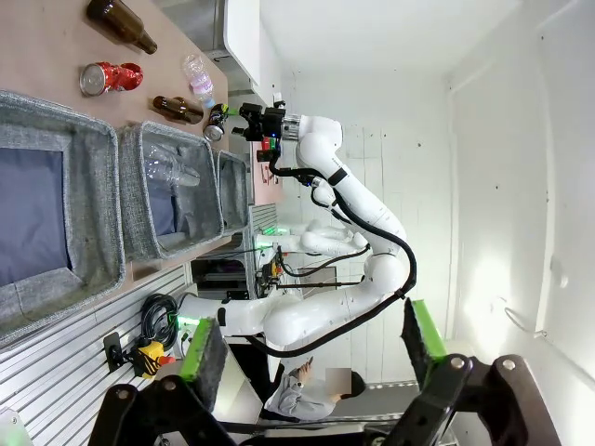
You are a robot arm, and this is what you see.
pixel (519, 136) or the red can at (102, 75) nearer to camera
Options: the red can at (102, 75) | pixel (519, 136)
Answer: the red can at (102, 75)
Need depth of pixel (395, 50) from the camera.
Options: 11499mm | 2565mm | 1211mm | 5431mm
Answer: 2565mm
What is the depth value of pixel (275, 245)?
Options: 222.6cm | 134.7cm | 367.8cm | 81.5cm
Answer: 222.6cm
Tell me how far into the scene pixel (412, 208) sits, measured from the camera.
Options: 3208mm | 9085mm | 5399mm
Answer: 3208mm
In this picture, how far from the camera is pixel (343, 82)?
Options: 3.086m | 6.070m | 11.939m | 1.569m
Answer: 3.086m
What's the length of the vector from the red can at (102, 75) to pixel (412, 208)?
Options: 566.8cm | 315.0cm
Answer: 315.0cm
